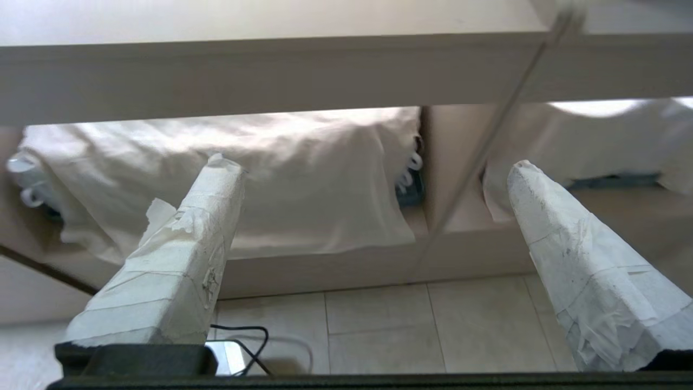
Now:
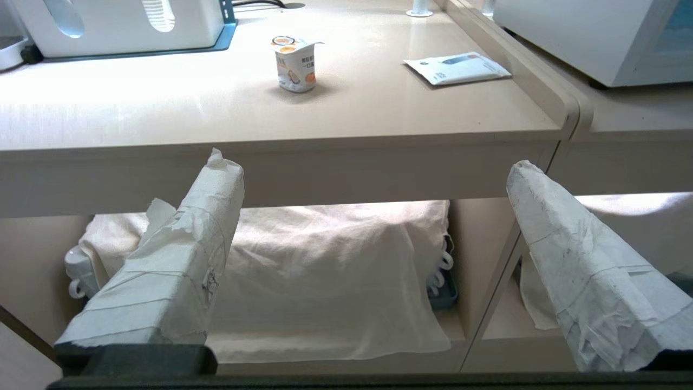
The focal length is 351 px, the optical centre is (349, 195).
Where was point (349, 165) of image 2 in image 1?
[314, 69]
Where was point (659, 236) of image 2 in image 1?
[619, 137]
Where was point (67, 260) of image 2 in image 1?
[11, 168]
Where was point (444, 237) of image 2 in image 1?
[414, 138]
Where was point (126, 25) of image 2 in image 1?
out of view
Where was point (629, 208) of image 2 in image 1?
[596, 111]
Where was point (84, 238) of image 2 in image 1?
[25, 144]
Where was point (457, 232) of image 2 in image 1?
[428, 129]
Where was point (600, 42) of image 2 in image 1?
out of view
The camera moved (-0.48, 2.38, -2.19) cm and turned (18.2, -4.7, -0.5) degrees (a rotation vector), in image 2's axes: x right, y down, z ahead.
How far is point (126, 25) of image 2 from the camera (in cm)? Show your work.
Match in image 1: out of view, so can't triangulate
Estimated depth ≈ 56.2 cm
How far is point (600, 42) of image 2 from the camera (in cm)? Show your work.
Match in image 1: out of view, so can't triangulate
Estimated depth ≈ 43.2 cm
